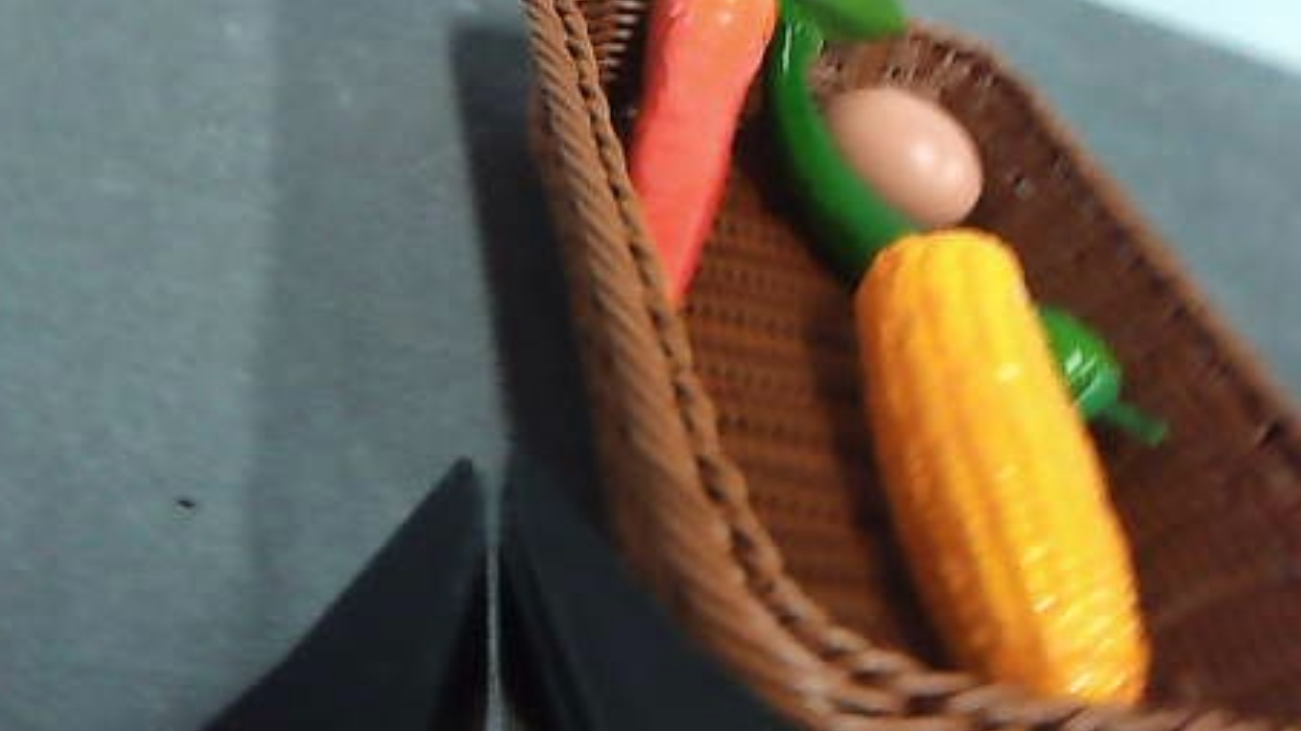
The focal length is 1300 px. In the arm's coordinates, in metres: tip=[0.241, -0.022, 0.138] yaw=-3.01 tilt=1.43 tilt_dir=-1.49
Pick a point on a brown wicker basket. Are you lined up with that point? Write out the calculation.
Brown wicker basket: at (623, 355)
Going straight down, the gripper lands: below the image
Error right in the image ≈ 0.046 m
Error up in the image ≈ 0.112 m
Image right, in the arm's axes = (cos(yaw), sin(yaw)) = (cos(-3.01), sin(-3.01)) = (-0.991, -0.131)
Image up, in the arm's axes = (-sin(yaw), cos(yaw)) = (0.131, -0.991)
Move = error right × image right + error up × image up = 0.046 × (-0.991, -0.131) + 0.112 × (0.131, -0.991) = (-0.031, -0.117) m
Target = tip + move = (0.241, -0.022) + (-0.031, -0.117) = (0.210, -0.139) m
Distance to move = √((-0.031)² + (-0.117)²) = 0.121 m
Lined up (within 0.02 m)? 0.121 ≥ 0.02, so no
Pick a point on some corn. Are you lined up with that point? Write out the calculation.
Corn: at (997, 464)
Going straight down, the gripper lands: below the image
Error right in the image ≈ 0.139 m
Error up in the image ≈ 0.126 m
Image right, in the arm's axes = (cos(yaw), sin(yaw)) = (cos(-3.01), sin(-3.01)) = (-0.991, -0.131)
Image up, in the arm's axes = (-sin(yaw), cos(yaw)) = (0.131, -0.991)
Move = error right × image right + error up × image up = 0.139 × (-0.991, -0.131) + 0.126 × (0.131, -0.991) = (-0.121, -0.143) m
Target = tip + move = (0.241, -0.022) + (-0.121, -0.143) = (0.120, -0.165) m
Distance to move = √((-0.121)² + (-0.143)²) = 0.187 m
Lined up (within 0.02 m)? 0.187 ≥ 0.02, so no
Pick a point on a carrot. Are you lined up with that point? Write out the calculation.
Carrot: at (695, 99)
Going straight down, the gripper lands: below the image
Error right in the image ≈ 0.082 m
Error up in the image ≈ 0.253 m
Image right, in the arm's axes = (cos(yaw), sin(yaw)) = (cos(-3.01), sin(-3.01)) = (-0.991, -0.131)
Image up, in the arm's axes = (-sin(yaw), cos(yaw)) = (0.131, -0.991)
Move = error right × image right + error up × image up = 0.082 × (-0.991, -0.131) + 0.253 × (0.131, -0.991) = (-0.048, -0.261) m
Target = tip + move = (0.241, -0.022) + (-0.048, -0.261) = (0.193, -0.283) m
Distance to move = √((-0.048)² + (-0.261)²) = 0.265 m
Lined up (within 0.02 m)? 0.265 ≥ 0.02, so no
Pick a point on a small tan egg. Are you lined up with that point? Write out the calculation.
Small tan egg: at (902, 151)
Going straight down, the gripper lands: below the image
Error right in the image ≈ 0.164 m
Error up in the image ≈ 0.286 m
Image right, in the arm's axes = (cos(yaw), sin(yaw)) = (cos(-3.01), sin(-3.01)) = (-0.991, -0.131)
Image up, in the arm's axes = (-sin(yaw), cos(yaw)) = (0.131, -0.991)
Move = error right × image right + error up × image up = 0.164 × (-0.991, -0.131) + 0.286 × (0.131, -0.991) = (-0.125, -0.305) m
Target = tip + move = (0.241, -0.022) + (-0.125, -0.305) = (0.116, -0.327) m
Distance to move = √((-0.125)² + (-0.305)²) = 0.330 m
Lined up (within 0.02 m)? 0.330 ≥ 0.02, so no
